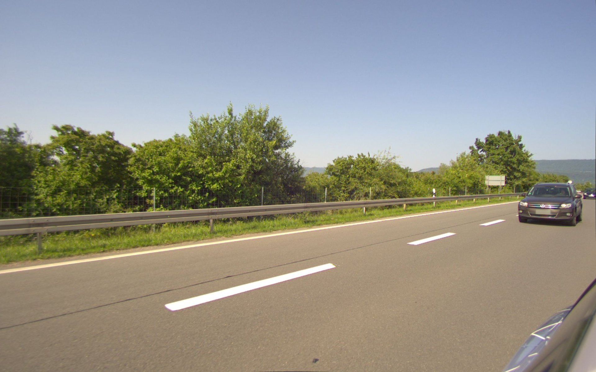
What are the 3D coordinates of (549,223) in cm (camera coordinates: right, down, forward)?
(1027, 158, 1238)

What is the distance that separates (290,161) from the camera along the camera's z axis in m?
16.1

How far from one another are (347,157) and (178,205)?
13190 mm

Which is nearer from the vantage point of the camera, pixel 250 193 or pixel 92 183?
pixel 92 183

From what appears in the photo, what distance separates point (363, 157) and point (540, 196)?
11088 mm

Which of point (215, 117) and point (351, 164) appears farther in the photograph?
point (351, 164)

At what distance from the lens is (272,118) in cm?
1286

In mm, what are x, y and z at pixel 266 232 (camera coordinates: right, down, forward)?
(-908, 1556, 10041)

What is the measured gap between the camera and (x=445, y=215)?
15874 millimetres

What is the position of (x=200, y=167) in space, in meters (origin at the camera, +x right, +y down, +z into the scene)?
(-3.43, -0.53, 11.24)

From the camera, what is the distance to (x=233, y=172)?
11.7m

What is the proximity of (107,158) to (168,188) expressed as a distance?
203 cm

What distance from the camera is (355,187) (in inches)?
759

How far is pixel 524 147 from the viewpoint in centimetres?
4385

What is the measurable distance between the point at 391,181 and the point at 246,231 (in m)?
12.3

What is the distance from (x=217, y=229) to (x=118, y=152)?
4.32 m

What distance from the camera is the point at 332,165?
21158 mm

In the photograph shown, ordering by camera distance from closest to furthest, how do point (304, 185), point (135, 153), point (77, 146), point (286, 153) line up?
point (77, 146) < point (135, 153) < point (286, 153) < point (304, 185)

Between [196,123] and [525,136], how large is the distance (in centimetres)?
4782

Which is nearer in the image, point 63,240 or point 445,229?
point 63,240

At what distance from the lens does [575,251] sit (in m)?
7.00

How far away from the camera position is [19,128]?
30.5 ft

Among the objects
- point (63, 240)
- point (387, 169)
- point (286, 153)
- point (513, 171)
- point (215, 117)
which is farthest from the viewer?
point (513, 171)
